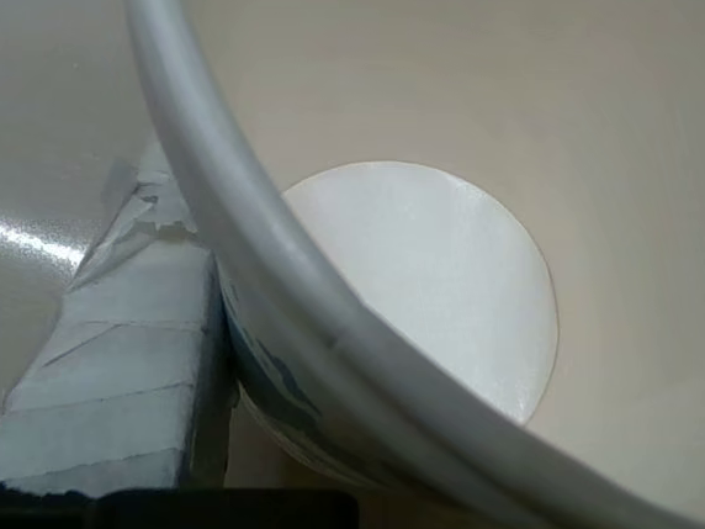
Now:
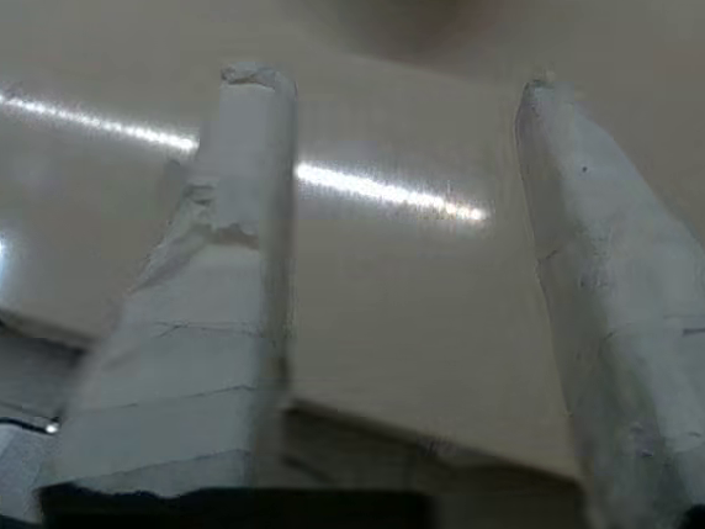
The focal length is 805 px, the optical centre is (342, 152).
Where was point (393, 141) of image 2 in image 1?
out of view
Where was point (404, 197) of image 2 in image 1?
out of view
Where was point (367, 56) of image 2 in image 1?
out of view
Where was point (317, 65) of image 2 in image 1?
out of view
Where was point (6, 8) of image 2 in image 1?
out of view
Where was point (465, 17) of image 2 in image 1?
out of view
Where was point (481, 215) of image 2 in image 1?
out of view
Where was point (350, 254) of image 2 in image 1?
out of view
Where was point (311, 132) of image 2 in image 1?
out of view
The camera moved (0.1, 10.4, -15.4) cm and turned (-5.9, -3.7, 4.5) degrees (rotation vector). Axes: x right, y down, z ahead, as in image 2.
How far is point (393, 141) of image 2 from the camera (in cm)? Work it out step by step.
Match in image 1: out of view, so can't triangulate
Depth by eye: about 26.2 cm
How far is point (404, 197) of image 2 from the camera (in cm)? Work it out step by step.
Match in image 1: out of view, so can't triangulate
Depth by eye: about 25.5 cm
